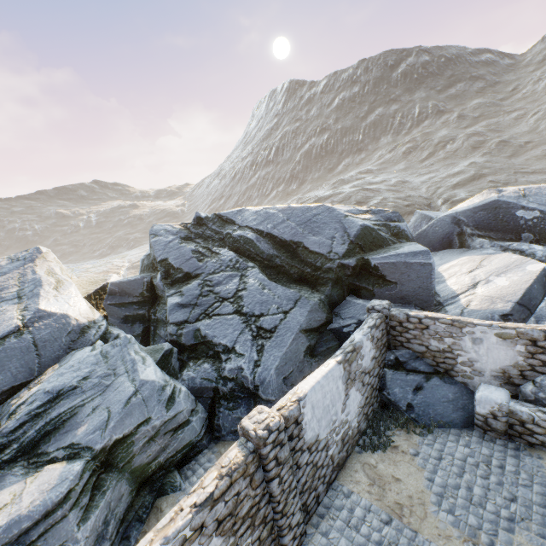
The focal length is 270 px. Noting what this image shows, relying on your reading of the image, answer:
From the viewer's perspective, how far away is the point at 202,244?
47.0ft

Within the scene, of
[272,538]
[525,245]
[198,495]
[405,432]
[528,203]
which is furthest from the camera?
[528,203]

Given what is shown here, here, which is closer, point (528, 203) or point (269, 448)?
point (269, 448)

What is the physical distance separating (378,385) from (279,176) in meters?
76.9

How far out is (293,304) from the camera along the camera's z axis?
33.9ft

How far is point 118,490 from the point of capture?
22.1 ft

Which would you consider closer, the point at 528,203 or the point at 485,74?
the point at 528,203

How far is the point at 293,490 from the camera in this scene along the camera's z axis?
570 centimetres

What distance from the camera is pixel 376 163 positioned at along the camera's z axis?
57.9 metres

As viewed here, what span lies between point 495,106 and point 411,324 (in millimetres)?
71256

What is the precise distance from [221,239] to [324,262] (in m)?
5.78

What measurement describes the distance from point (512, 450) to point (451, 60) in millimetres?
94399

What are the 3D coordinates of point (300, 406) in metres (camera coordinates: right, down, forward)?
(0.61, 2.92, 5.98)

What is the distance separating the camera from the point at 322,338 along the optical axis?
10.7 metres

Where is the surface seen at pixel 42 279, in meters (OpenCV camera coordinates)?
(-10.56, 0.29, 12.49)

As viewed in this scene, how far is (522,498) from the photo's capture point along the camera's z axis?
6.08m

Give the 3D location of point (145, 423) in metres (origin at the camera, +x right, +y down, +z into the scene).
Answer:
(-3.47, 4.10, 7.44)

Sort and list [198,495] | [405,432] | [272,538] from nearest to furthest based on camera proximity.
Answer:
[198,495], [272,538], [405,432]

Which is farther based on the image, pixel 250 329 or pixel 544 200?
pixel 544 200

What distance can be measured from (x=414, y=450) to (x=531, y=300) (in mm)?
6714

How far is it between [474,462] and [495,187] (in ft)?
110

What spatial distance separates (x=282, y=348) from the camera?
9.05 meters

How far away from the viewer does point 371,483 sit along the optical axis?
6.96 meters
